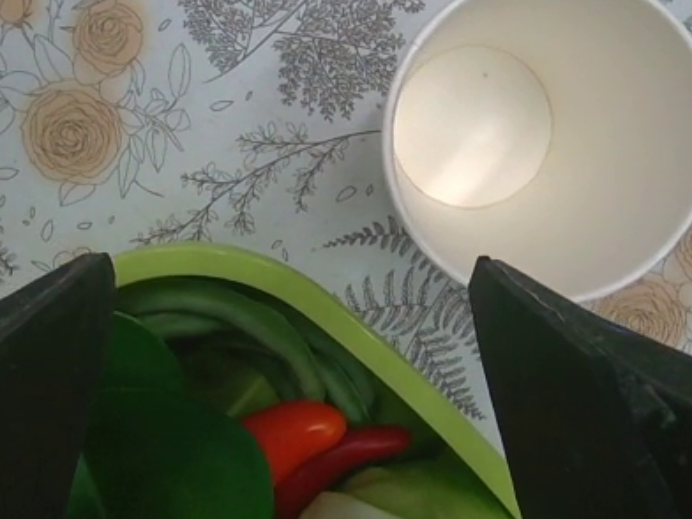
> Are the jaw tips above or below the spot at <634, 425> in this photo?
The jaw tips appear above the spot at <634, 425> in the photo.
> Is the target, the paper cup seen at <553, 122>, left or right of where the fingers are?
The paper cup seen at <553, 122> lies to the gripper's right.
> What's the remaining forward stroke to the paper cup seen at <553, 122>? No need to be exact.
Looking down the gripper's axis, the fingertips are behind the paper cup seen at <553, 122> by 11 cm.
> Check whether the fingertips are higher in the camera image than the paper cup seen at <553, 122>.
No.
